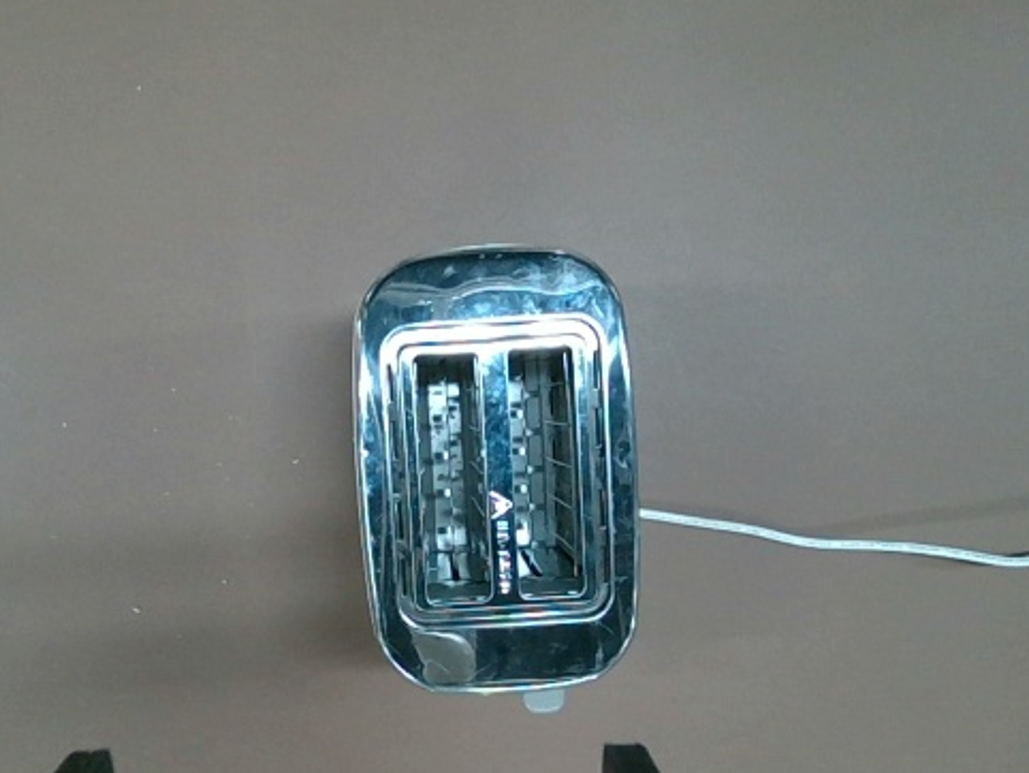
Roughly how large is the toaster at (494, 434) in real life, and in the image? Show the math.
Physical size ~ 24.8 cm
Edges: (481, 248), (512, 689)
Size in pixels = sqrt((512 - 481)**2 + (689 - 248)**2) = 442 px
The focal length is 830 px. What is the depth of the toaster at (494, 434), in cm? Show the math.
Depth = focal length * physical size / size in pixels = 830 * 24.8 / 442 = 46.6 cm
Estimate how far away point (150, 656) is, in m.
0.65
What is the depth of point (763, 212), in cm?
62.0
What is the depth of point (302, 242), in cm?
62.8
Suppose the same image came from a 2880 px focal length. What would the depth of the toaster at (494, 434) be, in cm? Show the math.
Depth = focal length * physical size / size in pixels = 2880 * 24.8 / 442 = 161.6 cm
